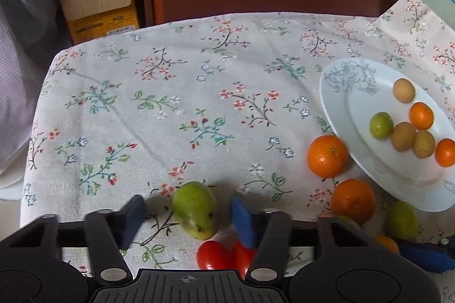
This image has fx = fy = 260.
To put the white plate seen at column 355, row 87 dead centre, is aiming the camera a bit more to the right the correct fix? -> yes
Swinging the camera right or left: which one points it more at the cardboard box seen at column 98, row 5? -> left
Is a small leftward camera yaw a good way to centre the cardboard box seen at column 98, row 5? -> yes
